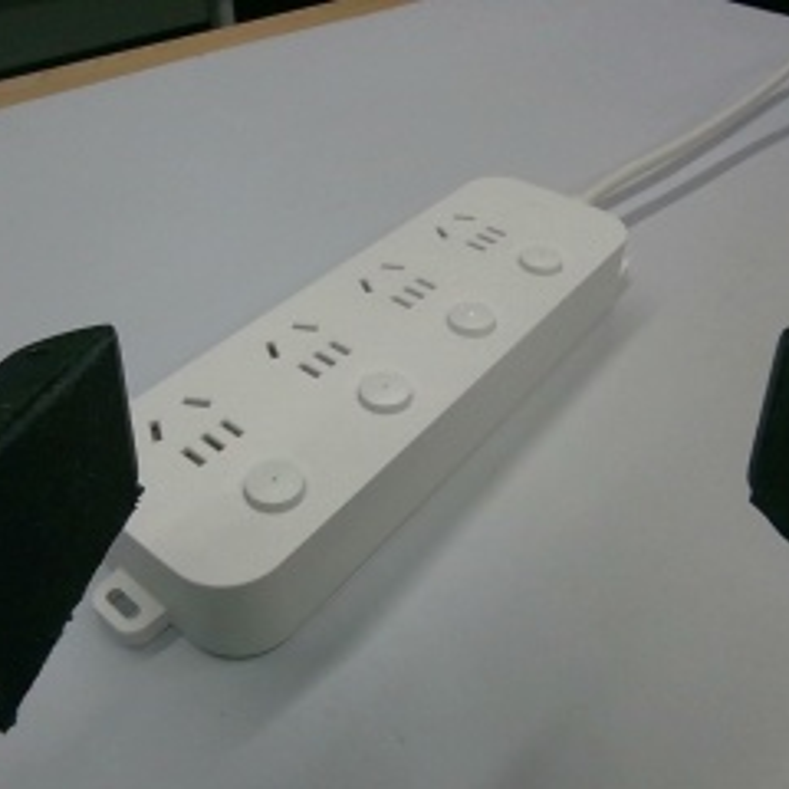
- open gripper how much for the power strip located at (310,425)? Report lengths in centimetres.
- Best guess: 7.2cm.
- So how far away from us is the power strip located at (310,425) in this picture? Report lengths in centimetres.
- The depth is 18.7cm.
